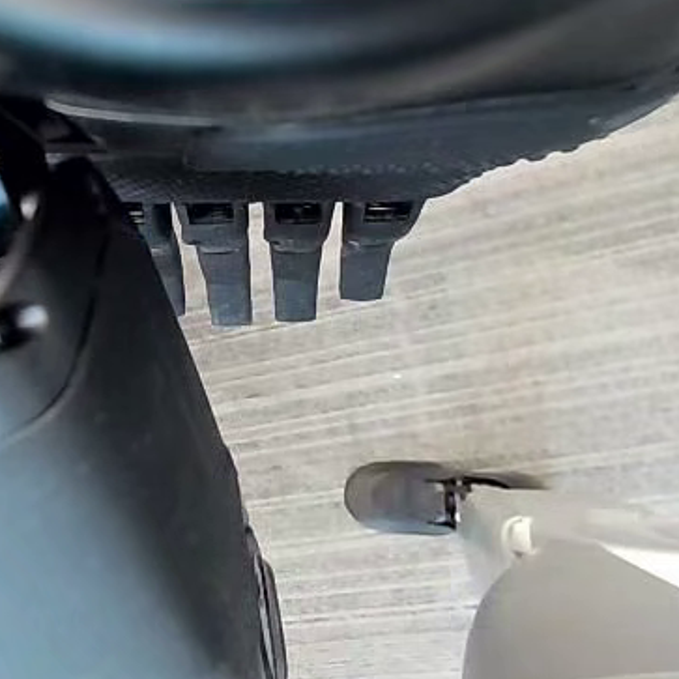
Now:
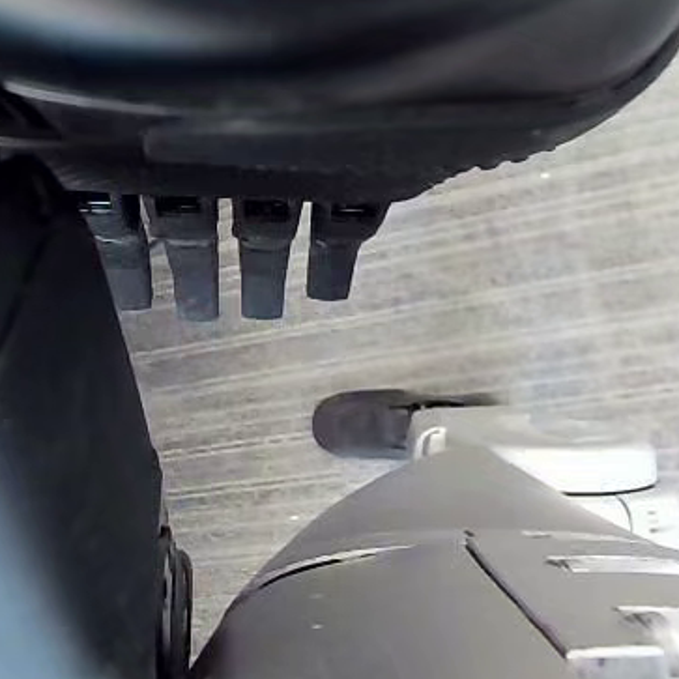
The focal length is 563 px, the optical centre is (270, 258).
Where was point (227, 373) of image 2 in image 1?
hidden
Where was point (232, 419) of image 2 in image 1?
hidden
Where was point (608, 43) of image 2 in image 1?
on the gripper
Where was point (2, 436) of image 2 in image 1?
on the gripper
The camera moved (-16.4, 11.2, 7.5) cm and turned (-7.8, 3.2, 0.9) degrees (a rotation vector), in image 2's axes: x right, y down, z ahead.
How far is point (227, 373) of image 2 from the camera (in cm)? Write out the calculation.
Same point in image 1: hidden, so can't triangulate
Estimated depth ≈ 67.4 cm
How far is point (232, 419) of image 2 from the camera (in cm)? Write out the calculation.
Same point in image 1: hidden, so can't triangulate
Estimated depth ≈ 67.1 cm
